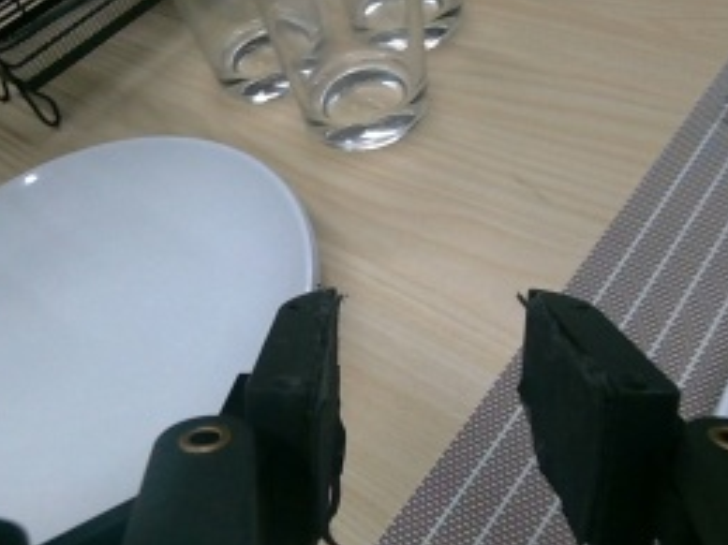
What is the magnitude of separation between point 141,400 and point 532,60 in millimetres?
248

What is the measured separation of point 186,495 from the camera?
60mm

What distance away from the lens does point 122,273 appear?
27.4 cm

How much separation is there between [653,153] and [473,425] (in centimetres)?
14.7

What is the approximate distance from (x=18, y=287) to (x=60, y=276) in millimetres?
20

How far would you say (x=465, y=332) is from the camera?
0.226 metres

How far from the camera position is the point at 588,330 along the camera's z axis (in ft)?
0.275

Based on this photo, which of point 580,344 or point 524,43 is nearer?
point 580,344

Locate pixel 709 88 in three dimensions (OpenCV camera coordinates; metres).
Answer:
(0.159, -0.085, 0.279)

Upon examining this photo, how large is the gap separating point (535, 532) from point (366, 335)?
92 millimetres

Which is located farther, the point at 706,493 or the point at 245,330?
the point at 245,330

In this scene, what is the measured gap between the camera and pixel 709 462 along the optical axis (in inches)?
2.47

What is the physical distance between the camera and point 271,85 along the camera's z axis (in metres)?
0.332

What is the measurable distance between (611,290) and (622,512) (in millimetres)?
166

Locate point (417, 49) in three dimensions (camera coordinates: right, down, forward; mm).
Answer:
(24, -99, 274)

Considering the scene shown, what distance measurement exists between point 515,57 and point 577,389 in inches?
11.07

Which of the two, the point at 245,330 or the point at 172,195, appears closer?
the point at 245,330

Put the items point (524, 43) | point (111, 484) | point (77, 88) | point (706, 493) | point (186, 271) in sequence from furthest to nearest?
1. point (77, 88)
2. point (524, 43)
3. point (186, 271)
4. point (111, 484)
5. point (706, 493)

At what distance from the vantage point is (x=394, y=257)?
0.837 ft

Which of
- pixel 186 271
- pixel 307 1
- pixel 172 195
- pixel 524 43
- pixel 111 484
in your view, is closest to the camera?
pixel 111 484

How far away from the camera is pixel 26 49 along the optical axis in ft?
1.339

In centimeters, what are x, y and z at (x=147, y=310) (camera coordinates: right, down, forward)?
(-9.1, 1.6, 25.9)

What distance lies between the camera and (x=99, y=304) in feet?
0.874
